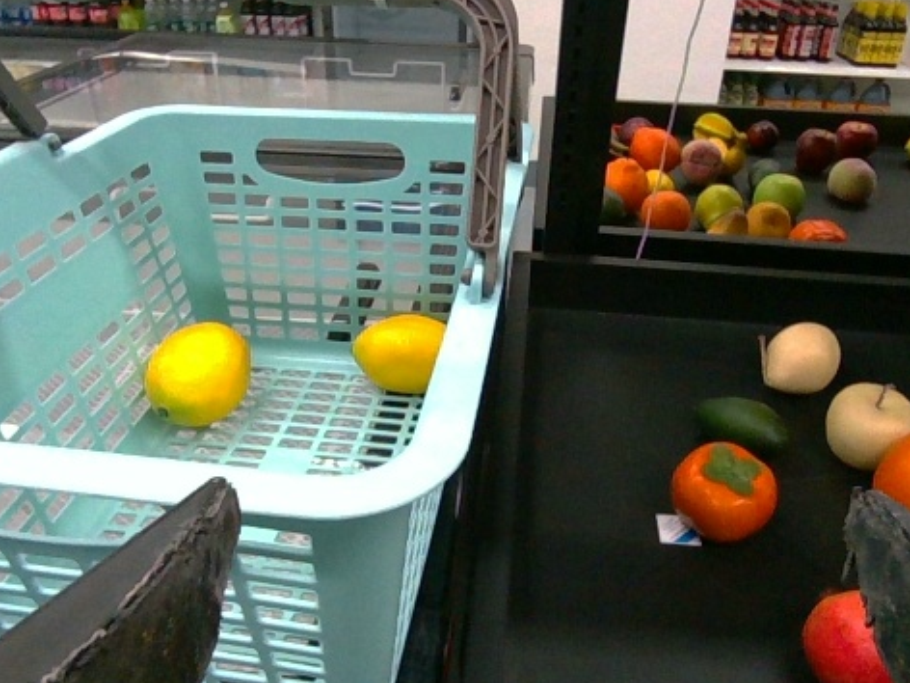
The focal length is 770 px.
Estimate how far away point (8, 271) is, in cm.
40.3
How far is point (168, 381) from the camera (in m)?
0.49
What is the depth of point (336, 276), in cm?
56.9
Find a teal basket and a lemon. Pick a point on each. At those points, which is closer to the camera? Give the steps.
Teal basket: at (22, 282), depth ≈ 41.2 cm
Lemon: at (197, 377), depth ≈ 49.1 cm
Compare the depths: 41.2 < 49.1
Closer: teal basket
